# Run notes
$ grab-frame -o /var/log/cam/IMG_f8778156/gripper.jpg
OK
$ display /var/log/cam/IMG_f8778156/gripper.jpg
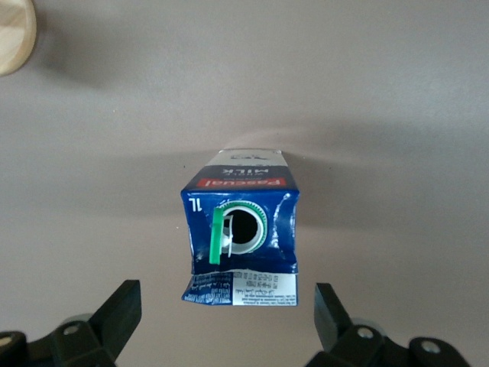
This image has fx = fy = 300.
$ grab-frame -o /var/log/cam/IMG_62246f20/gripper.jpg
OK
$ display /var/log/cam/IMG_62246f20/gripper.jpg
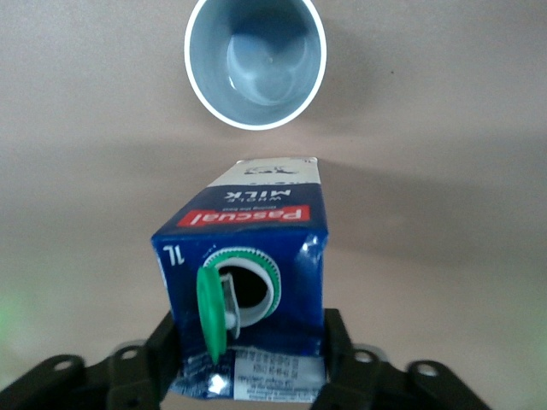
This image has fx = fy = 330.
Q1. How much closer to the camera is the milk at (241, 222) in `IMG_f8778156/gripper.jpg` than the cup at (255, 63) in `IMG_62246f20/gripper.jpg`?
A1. 9.8 cm

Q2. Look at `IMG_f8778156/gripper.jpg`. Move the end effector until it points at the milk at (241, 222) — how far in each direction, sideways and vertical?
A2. right: 0.7 cm, then up: 4.0 cm

